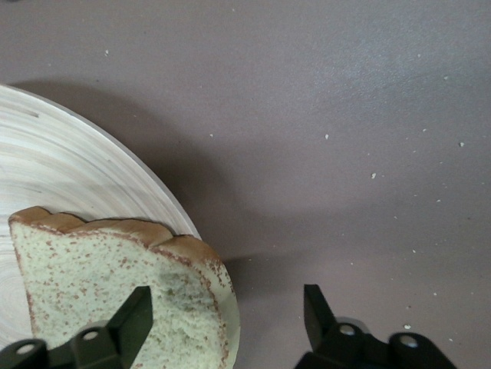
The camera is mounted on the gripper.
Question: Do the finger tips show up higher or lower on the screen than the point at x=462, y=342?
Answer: The finger tips are higher in the picture.

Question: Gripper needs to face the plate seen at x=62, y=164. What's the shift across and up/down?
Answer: To point right at the plate seen at x=62, y=164, I need to shift 10.0 centimetres to the left and 7.0 centimetres up.

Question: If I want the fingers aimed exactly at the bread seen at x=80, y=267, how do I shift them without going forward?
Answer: For the TCP to aim directly at the bread seen at x=80, y=267, the required in-plane correction is 8.5 centimetres to the left and 1.2 centimetres up.

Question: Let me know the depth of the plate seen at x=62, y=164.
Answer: Seen from the camera, the plate seen at x=62, y=164 lies at a depth of 17.6 centimetres.

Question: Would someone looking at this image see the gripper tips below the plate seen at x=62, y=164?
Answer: Yes.

